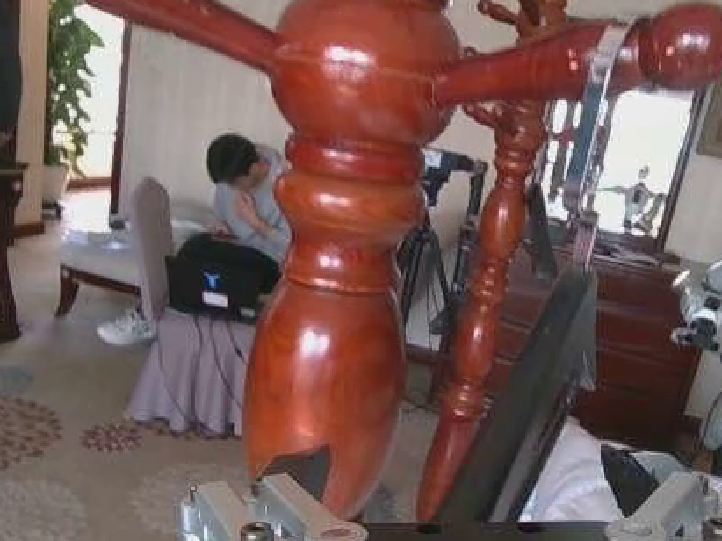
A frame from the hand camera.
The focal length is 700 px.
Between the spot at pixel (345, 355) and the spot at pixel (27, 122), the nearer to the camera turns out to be the spot at pixel (345, 355).
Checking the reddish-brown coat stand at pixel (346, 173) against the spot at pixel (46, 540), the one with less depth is the reddish-brown coat stand at pixel (346, 173).
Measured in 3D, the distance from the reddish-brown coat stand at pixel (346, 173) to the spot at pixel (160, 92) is 4.03 meters.
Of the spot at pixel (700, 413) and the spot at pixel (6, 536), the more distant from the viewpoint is the spot at pixel (700, 413).
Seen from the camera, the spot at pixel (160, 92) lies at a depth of 4.07 meters.
